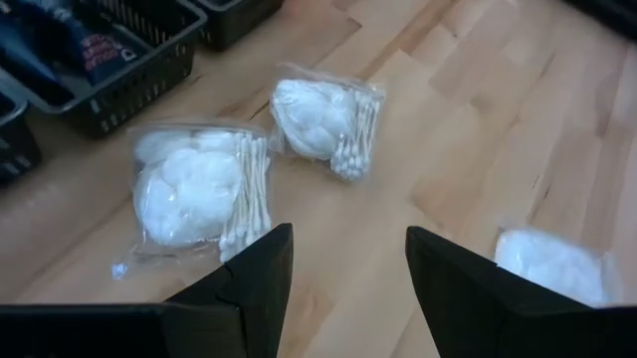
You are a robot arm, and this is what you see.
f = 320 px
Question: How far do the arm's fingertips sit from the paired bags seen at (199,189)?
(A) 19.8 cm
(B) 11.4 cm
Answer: (B)

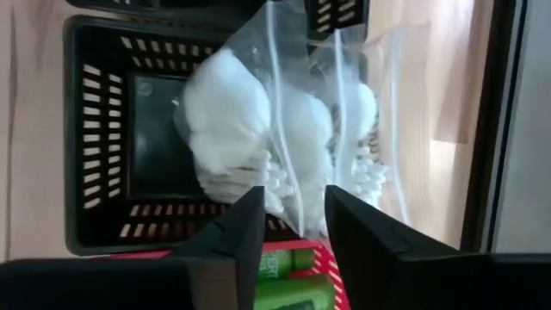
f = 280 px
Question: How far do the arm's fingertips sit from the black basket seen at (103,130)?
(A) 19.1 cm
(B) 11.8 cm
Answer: (B)

